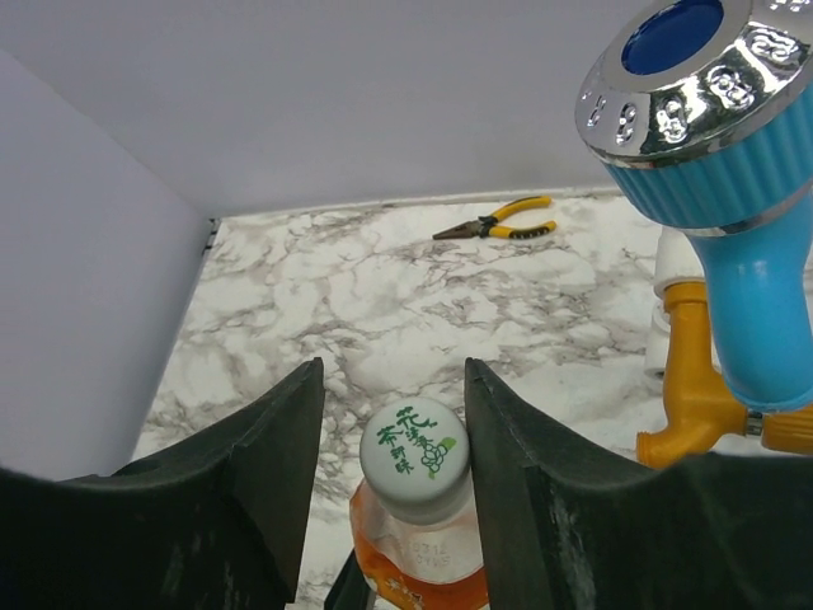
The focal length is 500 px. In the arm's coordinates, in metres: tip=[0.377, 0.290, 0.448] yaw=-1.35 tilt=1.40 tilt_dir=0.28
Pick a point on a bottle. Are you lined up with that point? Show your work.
Bottle: pixel (413, 514)
Where the gripper would land if it went straight down: (554, 526)
Gap right in the picture ≈ 0.008 m (measured in the arm's xy plane; from this camera angle, the point appears left of the landing spot)
Gap up in the picture ≈ -0.040 m (measured in the arm's xy plane; from this camera angle, the point appears above the landing spot)
Picture right, in the arm's axes = (cos(yaw), sin(yaw)) = (cos(-1.35), sin(-1.35)) = (0.219, -0.976)
Picture up, in the arm's axes = (-sin(yaw), cos(yaw)) = (0.976, 0.219)
Move = gap right × picture right + gap up × picture up = 0.008 × (0.219, -0.976) + (-0.040) × (0.976, 0.219) = (-0.037, -0.017) m
Target = tip + move = (0.377, 0.290) + (-0.037, -0.017) = (0.340, 0.273) m
Length of the move = √((-0.037)² + (-0.017)²) = 0.041 m
Lined up (within 0.02 m)? 0.041 ≥ 0.02, so no
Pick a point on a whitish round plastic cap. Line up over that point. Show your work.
Whitish round plastic cap: pixel (413, 451)
Where the gripper would land if it went straight down: (554, 526)
Gap right in the picture ≈ 0.010 m (measured in the arm's xy plane; from this camera angle, the point appears left of the landing spot)
Gap up in the picture ≈ -0.026 m (measured in the arm's xy plane; from this camera angle, the point appears above the landing spot)
Picture right, in the arm's axes = (cos(yaw), sin(yaw)) = (cos(-1.35), sin(-1.35)) = (0.219, -0.976)
Picture up, in the arm's axes = (-sin(yaw), cos(yaw)) = (0.976, 0.219)
Move = gap right × picture right + gap up × picture up = 0.010 × (0.219, -0.976) + (-0.026) × (0.976, 0.219) = (-0.023, -0.015) m
Target = tip + move = (0.377, 0.290) + (-0.023, -0.015) = (0.354, 0.275) m
Length of the move = √((-0.023)² + (-0.015)²) = 0.027 m
Lined up already (within 0.02 m)? 0.027 ≥ 0.02, so no
